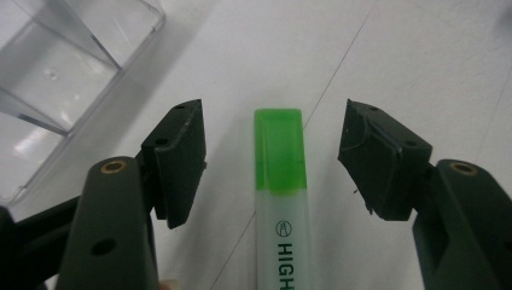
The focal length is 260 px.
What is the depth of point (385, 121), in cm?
9.1
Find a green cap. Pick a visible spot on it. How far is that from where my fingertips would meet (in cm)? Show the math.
Where the fingertips would meet: pixel (267, 133), depth ≈ 10.8 cm
Green cap: pixel (278, 122), depth ≈ 12.4 cm
Forward = object depth − fingertip depth = 12.4 − 10.8 = 1.6 cm
Right of the fingertips ≈ 0.6 cm
Down from the fingertips ≈ -0.6 cm
Total distance = √(forward² + right² + down²) = √(1.6² + 0.6² + (-0.6)²) = 1.8 cm
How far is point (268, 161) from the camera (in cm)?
12.0
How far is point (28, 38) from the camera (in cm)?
14.0
